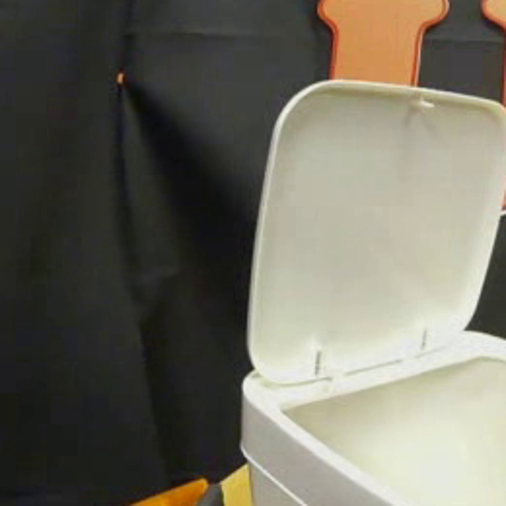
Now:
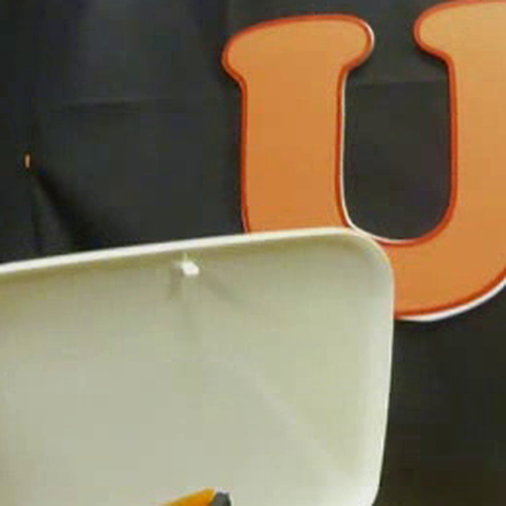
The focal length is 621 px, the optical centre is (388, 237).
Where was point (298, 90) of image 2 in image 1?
[382, 39]
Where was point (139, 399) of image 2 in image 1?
[380, 194]
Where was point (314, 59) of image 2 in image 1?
[398, 16]
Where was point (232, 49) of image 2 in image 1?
[327, 2]
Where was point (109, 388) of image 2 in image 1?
[370, 181]
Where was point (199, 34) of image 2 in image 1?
out of view
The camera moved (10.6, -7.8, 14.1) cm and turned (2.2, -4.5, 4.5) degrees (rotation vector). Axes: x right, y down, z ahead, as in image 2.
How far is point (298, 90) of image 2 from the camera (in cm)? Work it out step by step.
Match in image 1: (382, 39)
Lens distortion: too large to triangulate
Depth ≈ 51.7 cm
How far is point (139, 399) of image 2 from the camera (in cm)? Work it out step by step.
Match in image 1: (380, 194)
Lens distortion: too large to triangulate
Depth ≈ 19.4 cm
